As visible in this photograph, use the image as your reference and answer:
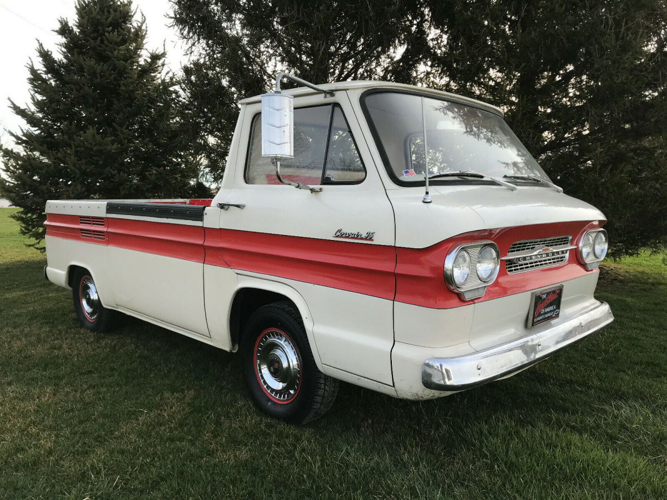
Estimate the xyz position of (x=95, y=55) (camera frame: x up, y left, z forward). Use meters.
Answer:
(4.50, 5.51, 10.82)

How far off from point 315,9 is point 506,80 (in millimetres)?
3287

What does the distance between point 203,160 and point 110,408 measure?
21.4ft

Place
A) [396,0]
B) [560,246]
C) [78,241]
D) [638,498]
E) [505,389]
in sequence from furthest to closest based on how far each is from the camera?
[396,0] → [78,241] → [505,389] → [560,246] → [638,498]

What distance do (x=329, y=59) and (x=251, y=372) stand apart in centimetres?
623

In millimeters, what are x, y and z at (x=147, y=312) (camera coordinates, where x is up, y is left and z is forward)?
(-540, 1611, 4031)

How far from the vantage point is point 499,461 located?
2582mm

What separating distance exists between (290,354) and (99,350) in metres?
2.58

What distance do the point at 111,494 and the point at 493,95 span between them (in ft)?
20.9

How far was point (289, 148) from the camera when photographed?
2357mm

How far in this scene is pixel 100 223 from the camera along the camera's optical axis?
14.8 feet

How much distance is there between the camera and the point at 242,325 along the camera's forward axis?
11.5ft

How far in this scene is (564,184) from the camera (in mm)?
6711

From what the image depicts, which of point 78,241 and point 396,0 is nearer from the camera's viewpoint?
point 78,241

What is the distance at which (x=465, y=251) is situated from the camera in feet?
7.30

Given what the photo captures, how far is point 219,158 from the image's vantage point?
8.69 meters

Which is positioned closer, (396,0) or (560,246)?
(560,246)

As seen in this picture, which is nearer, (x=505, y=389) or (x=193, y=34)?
(x=505, y=389)

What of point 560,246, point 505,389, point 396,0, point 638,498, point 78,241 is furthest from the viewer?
point 396,0

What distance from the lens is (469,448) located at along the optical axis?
274cm

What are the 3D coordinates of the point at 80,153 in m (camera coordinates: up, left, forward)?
(2.15, 5.64, 10.41)

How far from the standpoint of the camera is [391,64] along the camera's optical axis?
26.5ft

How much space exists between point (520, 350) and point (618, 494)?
83 cm
